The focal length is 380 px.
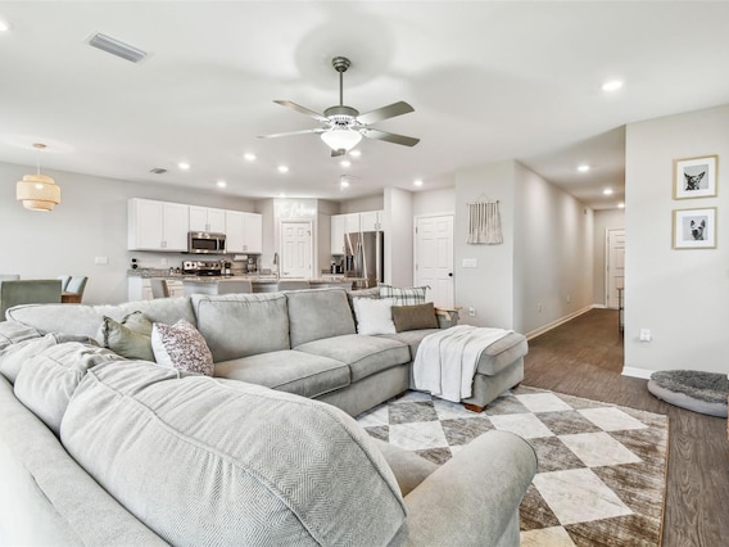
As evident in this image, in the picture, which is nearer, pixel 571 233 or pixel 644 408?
pixel 644 408

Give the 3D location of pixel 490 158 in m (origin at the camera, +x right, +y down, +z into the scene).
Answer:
(1.70, -1.55, 5.12)

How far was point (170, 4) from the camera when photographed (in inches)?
82.4

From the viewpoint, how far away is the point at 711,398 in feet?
9.38

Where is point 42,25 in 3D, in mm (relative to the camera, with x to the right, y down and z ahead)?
(-1928, -1489, 2261)

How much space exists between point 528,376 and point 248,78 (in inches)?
146

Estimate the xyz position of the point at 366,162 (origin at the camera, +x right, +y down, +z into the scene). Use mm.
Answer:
(24, -1554, 5313)

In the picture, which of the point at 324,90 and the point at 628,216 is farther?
the point at 628,216

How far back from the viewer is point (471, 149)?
472 cm

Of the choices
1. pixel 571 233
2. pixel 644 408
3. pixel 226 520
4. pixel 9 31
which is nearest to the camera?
pixel 226 520

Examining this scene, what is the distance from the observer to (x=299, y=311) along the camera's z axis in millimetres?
3225

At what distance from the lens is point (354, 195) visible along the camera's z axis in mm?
7885

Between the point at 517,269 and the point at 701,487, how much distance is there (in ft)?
11.7

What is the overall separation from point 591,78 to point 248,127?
3111mm

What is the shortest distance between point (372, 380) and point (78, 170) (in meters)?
5.58

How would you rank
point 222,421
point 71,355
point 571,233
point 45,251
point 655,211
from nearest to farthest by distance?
point 222,421 → point 71,355 → point 655,211 → point 45,251 → point 571,233

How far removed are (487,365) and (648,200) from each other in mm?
2530

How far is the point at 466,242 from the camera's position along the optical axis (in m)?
5.62

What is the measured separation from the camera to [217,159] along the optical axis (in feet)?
16.7

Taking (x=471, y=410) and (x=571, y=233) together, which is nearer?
(x=471, y=410)

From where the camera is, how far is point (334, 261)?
8300mm

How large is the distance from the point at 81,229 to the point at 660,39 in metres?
7.18

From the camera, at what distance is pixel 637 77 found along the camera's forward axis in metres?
2.93
